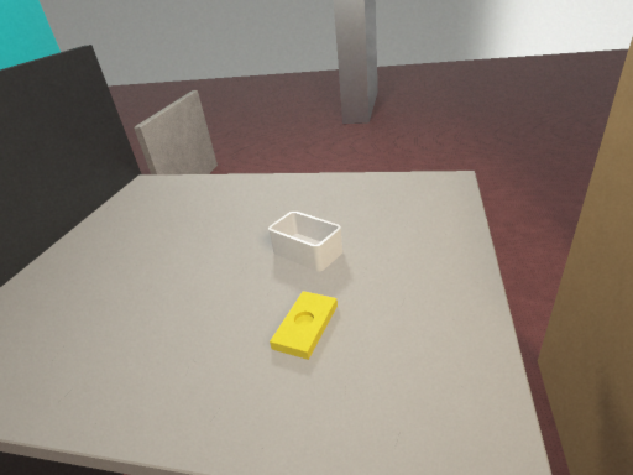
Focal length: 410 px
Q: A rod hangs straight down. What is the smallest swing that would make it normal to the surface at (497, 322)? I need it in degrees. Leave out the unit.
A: 0
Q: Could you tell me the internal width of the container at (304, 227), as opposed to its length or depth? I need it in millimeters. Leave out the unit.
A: 62
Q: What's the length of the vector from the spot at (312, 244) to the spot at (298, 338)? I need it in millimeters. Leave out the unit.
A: 166
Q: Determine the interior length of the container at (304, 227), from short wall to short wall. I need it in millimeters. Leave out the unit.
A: 104
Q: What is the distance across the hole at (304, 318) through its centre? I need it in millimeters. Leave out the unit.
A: 27
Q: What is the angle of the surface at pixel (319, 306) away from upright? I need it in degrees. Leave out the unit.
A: 90
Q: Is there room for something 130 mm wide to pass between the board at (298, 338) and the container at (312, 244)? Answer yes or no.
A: no
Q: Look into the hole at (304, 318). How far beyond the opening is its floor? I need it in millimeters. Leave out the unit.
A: 8
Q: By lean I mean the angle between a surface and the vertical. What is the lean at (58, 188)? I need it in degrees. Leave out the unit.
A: 0
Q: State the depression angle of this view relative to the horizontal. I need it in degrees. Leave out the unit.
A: 34
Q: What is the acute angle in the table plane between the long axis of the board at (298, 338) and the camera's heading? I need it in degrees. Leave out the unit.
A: 28
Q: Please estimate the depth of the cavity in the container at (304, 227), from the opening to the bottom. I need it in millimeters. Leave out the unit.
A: 46
